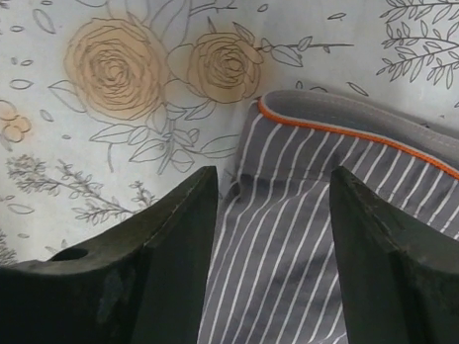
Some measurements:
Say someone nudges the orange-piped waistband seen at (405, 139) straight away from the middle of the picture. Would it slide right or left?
Right.

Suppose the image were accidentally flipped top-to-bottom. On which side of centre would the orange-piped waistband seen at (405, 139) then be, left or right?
Right.

